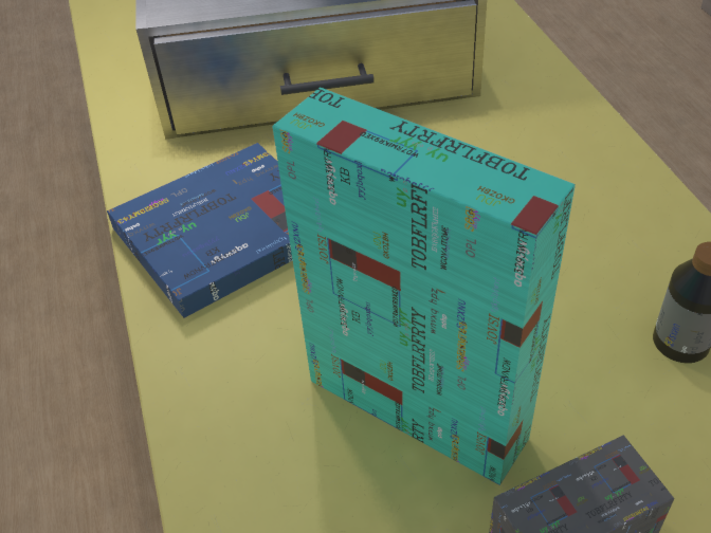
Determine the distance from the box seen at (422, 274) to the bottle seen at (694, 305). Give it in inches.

Roughly 11.6 inches in a straight line.

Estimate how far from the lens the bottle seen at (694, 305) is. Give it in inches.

I'd estimate 28.9 inches.

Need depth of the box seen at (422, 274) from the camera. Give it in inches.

23.1 inches.

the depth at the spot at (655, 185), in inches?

Roughly 38.1 inches from the viewpoint.

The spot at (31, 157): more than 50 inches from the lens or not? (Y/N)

Y

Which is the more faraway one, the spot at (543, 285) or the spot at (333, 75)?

The spot at (333, 75) is deeper.

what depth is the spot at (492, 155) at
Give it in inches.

Roughly 21.6 inches from the viewpoint.

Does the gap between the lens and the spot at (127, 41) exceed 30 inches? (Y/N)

Y

